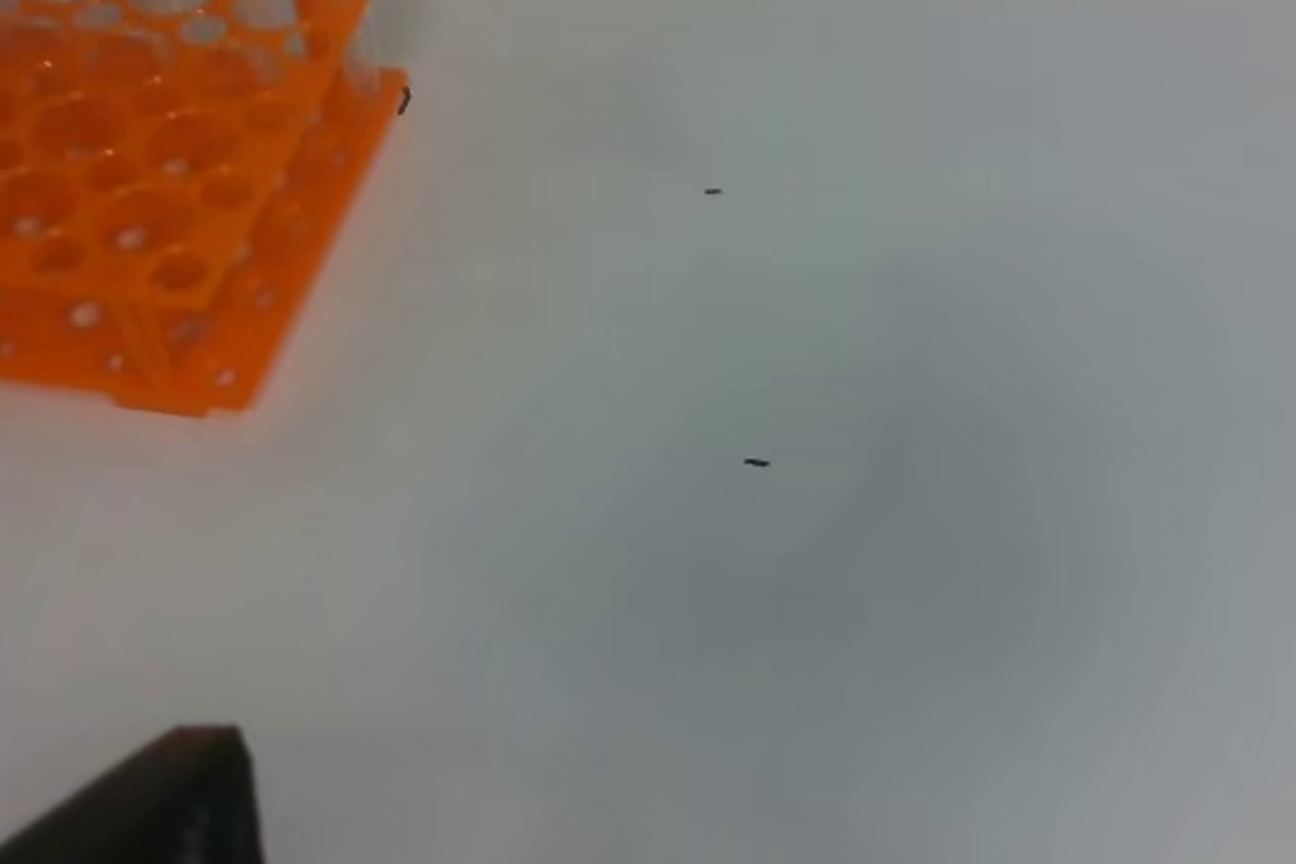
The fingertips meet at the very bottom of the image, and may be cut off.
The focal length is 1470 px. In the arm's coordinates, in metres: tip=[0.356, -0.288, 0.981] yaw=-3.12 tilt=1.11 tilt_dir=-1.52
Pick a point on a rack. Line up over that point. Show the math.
Rack: at (136, 200)
Where the gripper would land: below the image
Offset right in the image ≈ -0.196 m
Offset up in the image ≈ 0.284 m
Image right, in the arm's axes = (cos(yaw), sin(yaw)) = (cos(-3.12), sin(-3.12)) = (-1.000, -0.022)
Image up, in the arm's axes = (-sin(yaw), cos(yaw)) = (0.022, -1.000)
Move = offset right × image right + offset up × image up = -0.196 × (-1.000, -0.022) + 0.284 × (0.022, -1.000) = (0.202, -0.280) m
Target = tip + move = (0.356, -0.288) + (0.202, -0.280) = (0.558, -0.568) m
Distance to move = √(0.202² + (-0.280)²) = 0.345 m
Lined up before moving (within 0.02 m)? 0.345 ≥ 0.02, so no
